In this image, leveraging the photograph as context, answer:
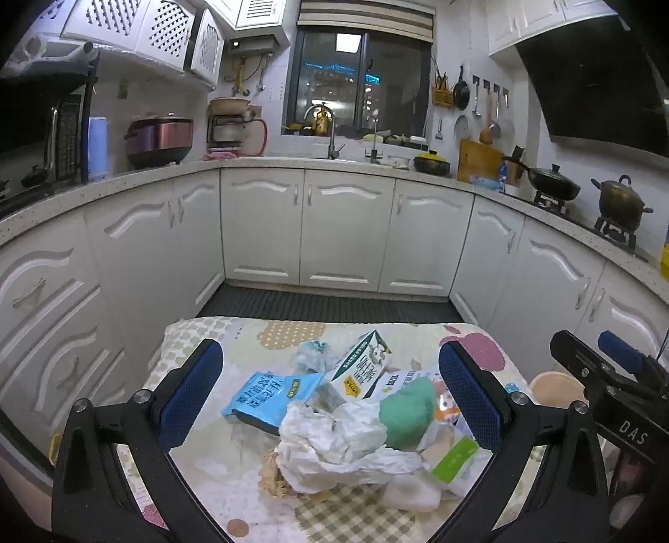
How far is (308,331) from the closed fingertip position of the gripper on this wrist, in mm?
304

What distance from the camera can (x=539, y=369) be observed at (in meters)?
0.652

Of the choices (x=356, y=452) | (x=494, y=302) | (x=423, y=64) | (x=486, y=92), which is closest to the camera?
(x=356, y=452)

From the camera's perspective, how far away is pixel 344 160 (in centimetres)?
155.0

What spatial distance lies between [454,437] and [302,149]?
1.799 meters

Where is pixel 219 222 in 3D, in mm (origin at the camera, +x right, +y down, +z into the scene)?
(-615, -285, 1305)

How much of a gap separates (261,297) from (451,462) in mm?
1354

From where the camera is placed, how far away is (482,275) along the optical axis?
1.140m

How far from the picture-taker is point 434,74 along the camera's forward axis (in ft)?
4.372

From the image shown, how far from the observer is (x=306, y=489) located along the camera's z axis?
0.155 m

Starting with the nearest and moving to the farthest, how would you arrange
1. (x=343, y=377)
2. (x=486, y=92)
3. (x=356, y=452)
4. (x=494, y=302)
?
(x=356, y=452)
(x=343, y=377)
(x=494, y=302)
(x=486, y=92)

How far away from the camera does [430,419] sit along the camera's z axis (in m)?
0.216

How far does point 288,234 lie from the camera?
4.462ft

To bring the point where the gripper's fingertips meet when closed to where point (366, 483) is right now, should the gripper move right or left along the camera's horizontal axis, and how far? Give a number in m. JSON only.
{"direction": "right", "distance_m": 0.031}

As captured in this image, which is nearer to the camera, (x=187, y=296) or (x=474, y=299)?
(x=187, y=296)

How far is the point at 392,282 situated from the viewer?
1.483 metres

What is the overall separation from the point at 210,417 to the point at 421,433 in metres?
0.241

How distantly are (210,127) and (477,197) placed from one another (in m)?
1.730

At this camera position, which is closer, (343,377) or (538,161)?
(343,377)

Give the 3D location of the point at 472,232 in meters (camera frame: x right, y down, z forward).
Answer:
(0.779, -0.232, 1.258)

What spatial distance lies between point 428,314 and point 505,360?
106.9 cm

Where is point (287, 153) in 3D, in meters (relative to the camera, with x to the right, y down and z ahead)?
(-0.308, -0.844, 1.647)

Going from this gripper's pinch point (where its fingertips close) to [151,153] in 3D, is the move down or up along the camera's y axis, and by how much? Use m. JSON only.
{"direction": "up", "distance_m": 0.540}

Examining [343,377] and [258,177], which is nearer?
[343,377]

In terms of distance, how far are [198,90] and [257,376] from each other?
169.5 cm

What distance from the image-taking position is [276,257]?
142.4 centimetres

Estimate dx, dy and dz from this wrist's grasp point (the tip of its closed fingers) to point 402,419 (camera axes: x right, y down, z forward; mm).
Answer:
(68, 104, 79)
